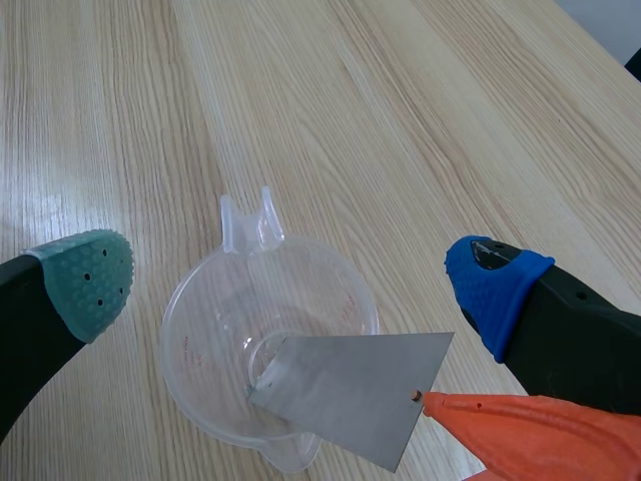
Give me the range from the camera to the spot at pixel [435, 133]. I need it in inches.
Approximately 13.2 in.
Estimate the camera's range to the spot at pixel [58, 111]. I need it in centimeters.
Approximately 34.1 cm.
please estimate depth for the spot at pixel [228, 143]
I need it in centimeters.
Approximately 32.7 cm.
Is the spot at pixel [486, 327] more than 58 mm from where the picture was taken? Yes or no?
Yes.
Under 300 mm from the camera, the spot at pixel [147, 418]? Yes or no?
Yes.
